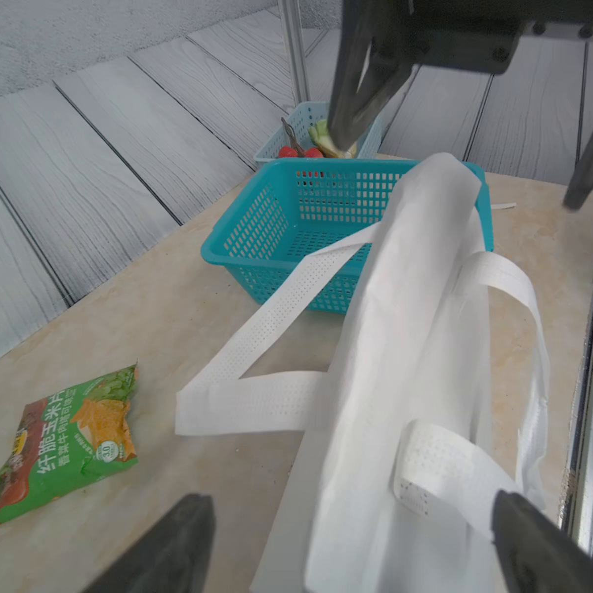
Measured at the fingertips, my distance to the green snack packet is 14.1 in.
